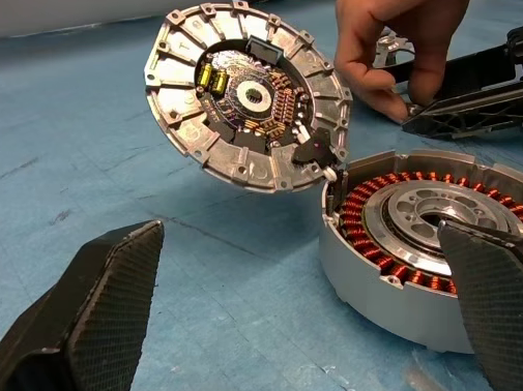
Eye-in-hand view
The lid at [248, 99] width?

roughly 87mm

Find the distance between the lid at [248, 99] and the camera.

roughly 172mm

